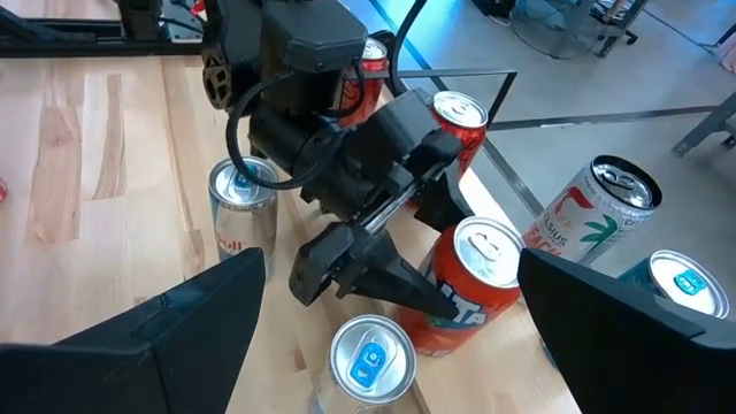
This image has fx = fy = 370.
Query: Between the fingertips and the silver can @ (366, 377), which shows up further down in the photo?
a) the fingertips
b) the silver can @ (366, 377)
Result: b)
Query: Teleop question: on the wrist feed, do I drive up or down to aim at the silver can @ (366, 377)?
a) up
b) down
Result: b)
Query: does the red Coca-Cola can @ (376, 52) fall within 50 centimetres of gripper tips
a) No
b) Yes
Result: b)
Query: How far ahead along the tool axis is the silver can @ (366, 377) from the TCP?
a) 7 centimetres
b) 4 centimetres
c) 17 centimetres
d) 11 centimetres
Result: a)
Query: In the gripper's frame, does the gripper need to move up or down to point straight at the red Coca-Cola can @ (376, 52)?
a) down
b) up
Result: b)
